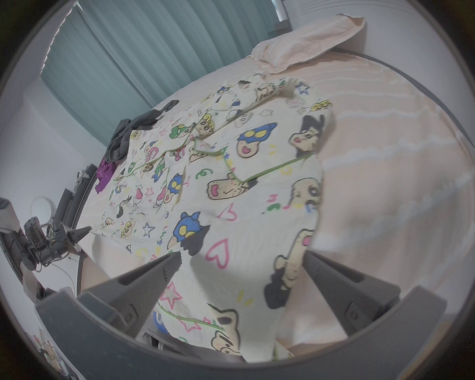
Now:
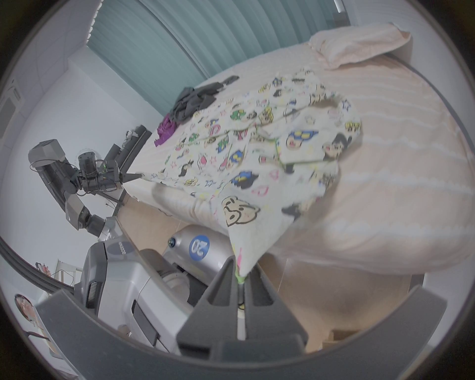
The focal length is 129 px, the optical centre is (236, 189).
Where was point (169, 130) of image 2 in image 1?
[107, 172]
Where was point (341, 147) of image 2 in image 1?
moved
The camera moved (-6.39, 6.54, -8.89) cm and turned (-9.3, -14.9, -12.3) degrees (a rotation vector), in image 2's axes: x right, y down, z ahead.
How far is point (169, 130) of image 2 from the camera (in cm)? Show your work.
Same point in image 1: (107, 172)
Lens distortion: too large to triangulate
Depth by eye ≈ 64.9 cm
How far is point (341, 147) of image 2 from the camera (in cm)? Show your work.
Same point in image 1: it moved, so can't triangulate
Depth by eye ≈ 15.5 cm
